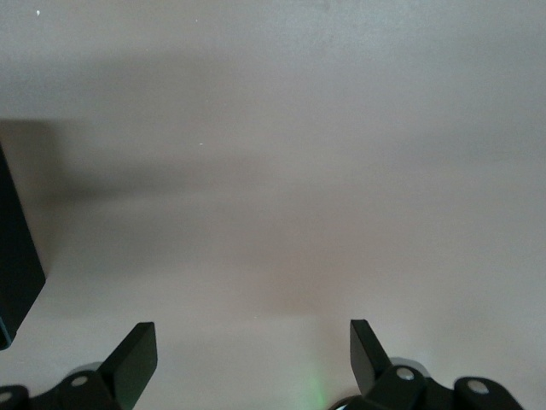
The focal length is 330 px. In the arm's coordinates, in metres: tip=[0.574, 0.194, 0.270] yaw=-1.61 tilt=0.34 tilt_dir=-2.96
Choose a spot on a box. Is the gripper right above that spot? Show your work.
Box: at (18, 248)
Where the gripper would land: (246, 160)
Gap right in the picture ≈ -0.271 m
Gap up in the picture ≈ -0.086 m
Picture right, in the arm's axes = (cos(yaw), sin(yaw)) = (cos(-1.61), sin(-1.61)) = (-0.039, -0.999)
Picture up, in the arm's axes = (-sin(yaw), cos(yaw)) = (0.999, -0.039)
Move = gap right × picture right + gap up × picture up = -0.271 × (-0.039, -0.999) + (-0.086) × (0.999, -0.039) = (-0.075, 0.274) m
Goal = tip + move = (0.574, 0.194) + (-0.075, 0.274) = (0.499, 0.468) m
Distance to move = √((-0.075)² + 0.274²) = 0.284 m
Lined up (within 0.02 m)? 0.284 ≥ 0.02, so no
